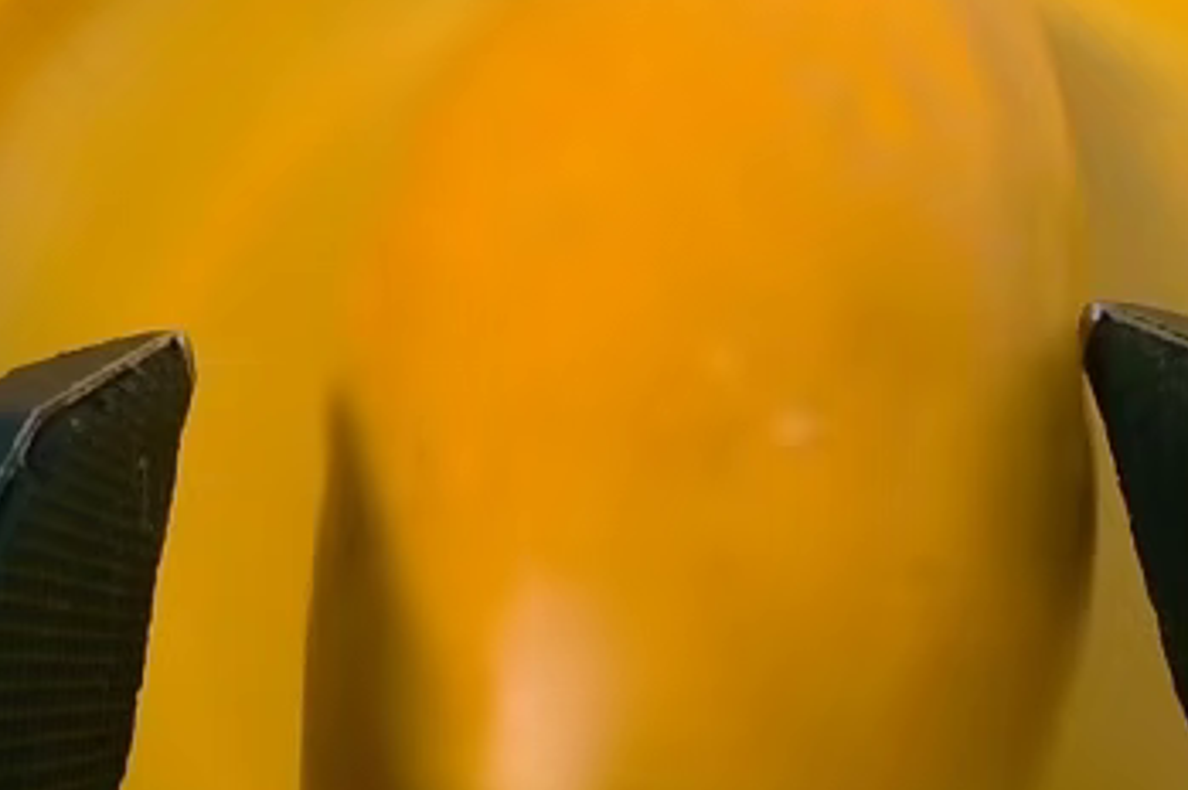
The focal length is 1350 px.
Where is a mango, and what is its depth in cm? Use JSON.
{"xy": [702, 573], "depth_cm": 8.2}
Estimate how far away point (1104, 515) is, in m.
0.123
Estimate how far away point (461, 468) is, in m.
0.090
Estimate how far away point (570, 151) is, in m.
0.097
